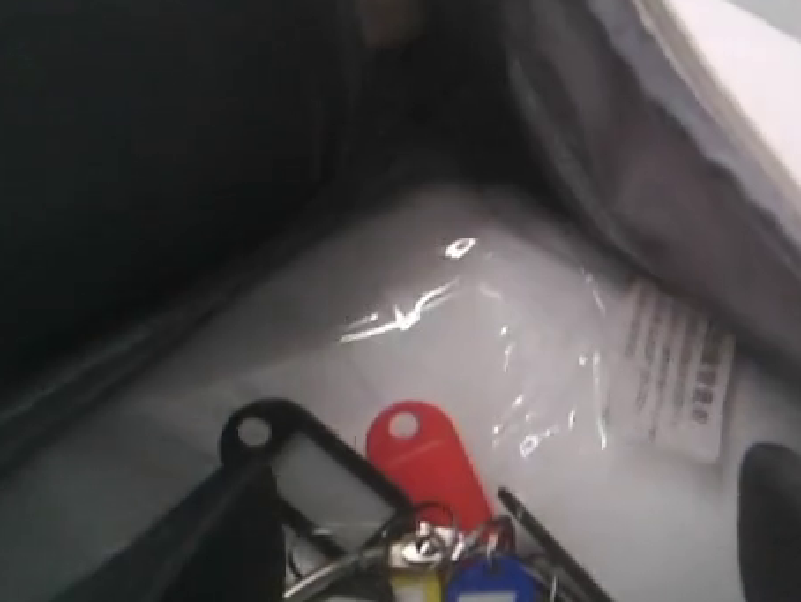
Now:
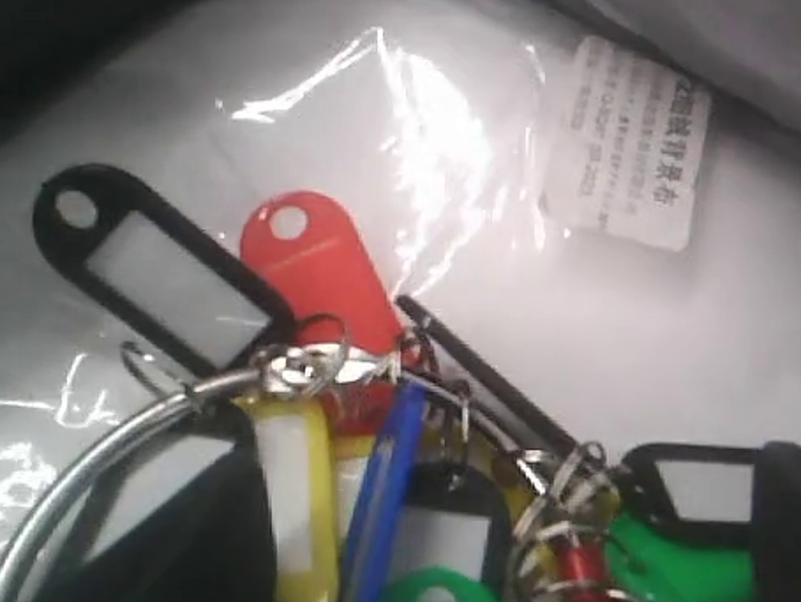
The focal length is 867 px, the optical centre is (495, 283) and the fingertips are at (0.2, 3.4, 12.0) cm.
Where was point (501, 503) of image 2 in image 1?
out of view
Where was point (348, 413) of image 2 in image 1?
[451, 578]
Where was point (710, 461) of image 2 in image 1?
out of view
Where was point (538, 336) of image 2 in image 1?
[596, 523]
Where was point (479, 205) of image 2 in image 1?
[553, 415]
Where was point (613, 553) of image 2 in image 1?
out of view
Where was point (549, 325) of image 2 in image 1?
[605, 514]
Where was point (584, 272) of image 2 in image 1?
[638, 473]
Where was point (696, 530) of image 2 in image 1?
out of view
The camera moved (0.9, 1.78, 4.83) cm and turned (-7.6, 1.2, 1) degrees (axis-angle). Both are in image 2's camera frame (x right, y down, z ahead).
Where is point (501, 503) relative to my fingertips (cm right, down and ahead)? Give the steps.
Same point in image 1: out of view, so can't triangulate
Depth by eye ~ 13.9 cm
Right of the camera = (x - centre x) * depth / focal length = (501 - 495) * 13.9 / 867 = 0.1 cm
Down from the camera = (y - centre y) * depth / focal length = (503 - 283) * 13.9 / 867 = 3.5 cm
Offset = (right, down, depth) - fingertips = (0.1, 3.5, 13.9) - (0.2, 3.4, 12.0) = (-0.1, 0.1, 1.9) cm
Would closing now pinch that exact spot? no
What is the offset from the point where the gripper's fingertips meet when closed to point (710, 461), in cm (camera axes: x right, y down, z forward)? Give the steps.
Same point in image 1: out of view, so can't triangulate
Depth by eye ~ 14.8 cm
Right of the camera = (x - centre x) * depth / focal length = (710 - 495) * 14.8 / 867 = 3.7 cm
Down from the camera = (y - centre y) * depth / focal length = (461 - 283) * 14.8 / 867 = 3.0 cm
Offset = (right, down, depth) - fingertips = (3.7, 3.0, 14.8) - (0.2, 3.4, 12.0) = (3.5, -0.4, 2.8) cm
Would closing now pinch that exact spot? no
